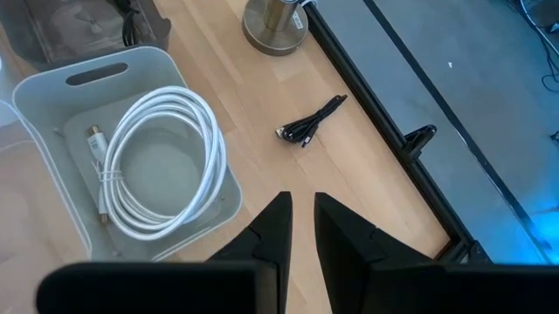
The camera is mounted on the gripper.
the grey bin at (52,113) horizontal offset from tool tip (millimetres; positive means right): -237
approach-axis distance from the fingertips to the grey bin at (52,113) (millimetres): 183
